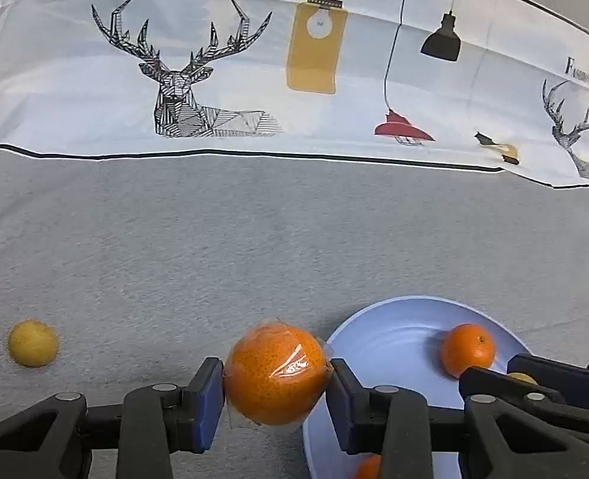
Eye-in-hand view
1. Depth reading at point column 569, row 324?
36.7 cm
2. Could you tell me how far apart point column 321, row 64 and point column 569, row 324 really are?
39.9 cm
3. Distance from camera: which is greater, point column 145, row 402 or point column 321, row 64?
point column 321, row 64
